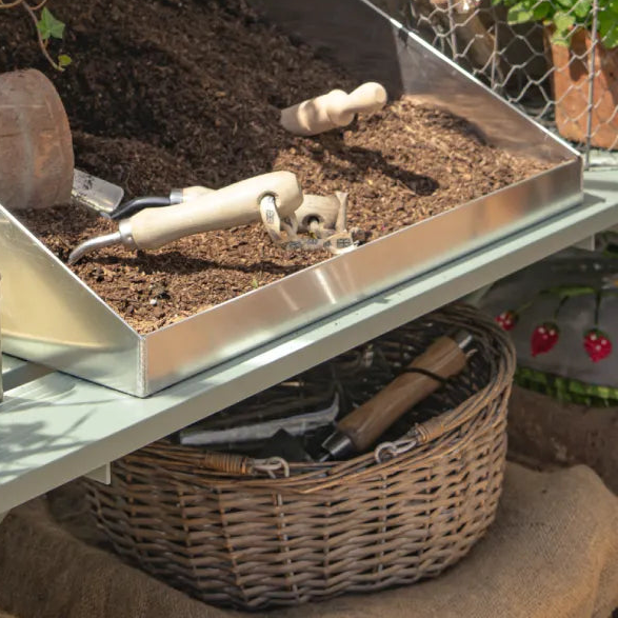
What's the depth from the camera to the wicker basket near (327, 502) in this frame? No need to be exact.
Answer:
Around 94 inches.
